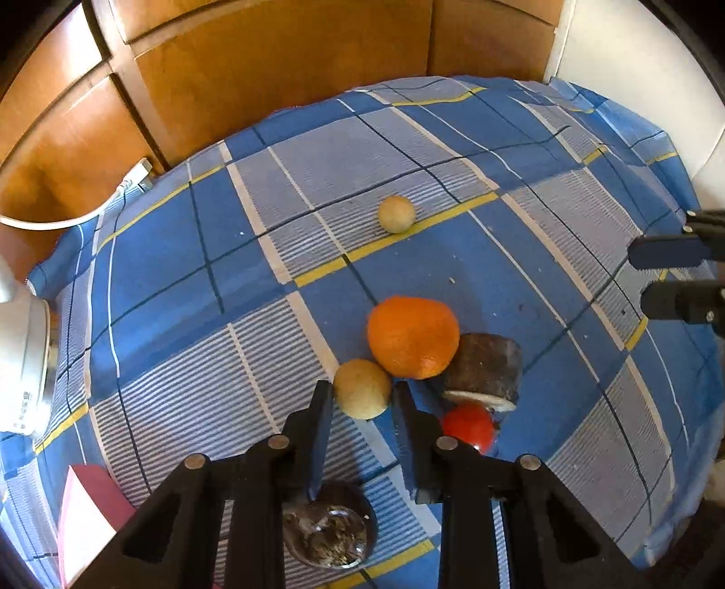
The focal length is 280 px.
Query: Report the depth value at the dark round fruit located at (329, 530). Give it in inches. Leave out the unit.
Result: 3.3
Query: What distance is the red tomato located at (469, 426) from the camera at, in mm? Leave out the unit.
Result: 103
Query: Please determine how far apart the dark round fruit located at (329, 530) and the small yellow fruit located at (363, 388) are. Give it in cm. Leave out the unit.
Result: 6.2
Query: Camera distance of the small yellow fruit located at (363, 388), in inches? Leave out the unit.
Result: 4.4
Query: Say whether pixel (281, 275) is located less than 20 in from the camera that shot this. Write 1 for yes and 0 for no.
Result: 1
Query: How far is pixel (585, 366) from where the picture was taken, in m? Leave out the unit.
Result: 0.130
